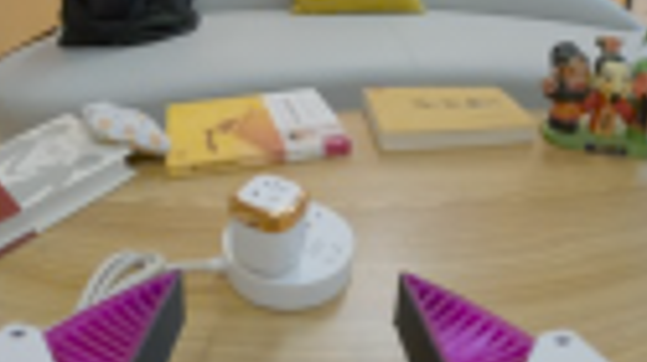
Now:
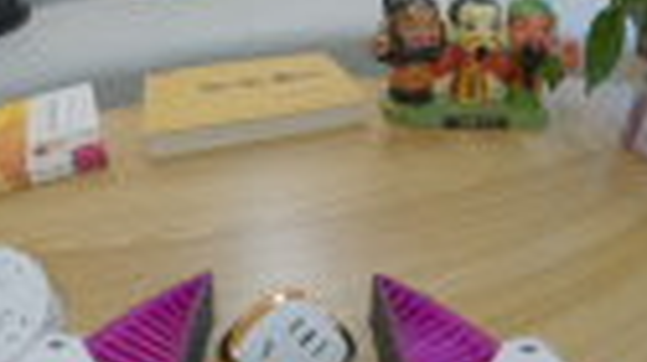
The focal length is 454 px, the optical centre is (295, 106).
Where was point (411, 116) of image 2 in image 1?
[562, 140]
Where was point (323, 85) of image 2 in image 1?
[501, 111]
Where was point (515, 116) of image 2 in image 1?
[631, 147]
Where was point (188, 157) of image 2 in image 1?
[410, 153]
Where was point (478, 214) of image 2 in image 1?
[609, 208]
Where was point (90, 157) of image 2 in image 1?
[337, 145]
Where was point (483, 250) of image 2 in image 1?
[612, 229]
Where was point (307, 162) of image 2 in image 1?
[497, 165]
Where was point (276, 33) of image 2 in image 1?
[438, 66]
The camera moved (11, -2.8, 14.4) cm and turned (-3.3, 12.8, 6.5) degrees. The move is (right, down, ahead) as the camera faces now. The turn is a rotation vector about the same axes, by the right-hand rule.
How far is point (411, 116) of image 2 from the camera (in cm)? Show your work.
Match in image 1: (562, 140)
Lens distortion: too large to triangulate
Depth ≈ 40.8 cm
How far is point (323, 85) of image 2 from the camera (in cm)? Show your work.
Match in image 1: (501, 111)
Lens distortion: too large to triangulate
Depth ≈ 43.4 cm
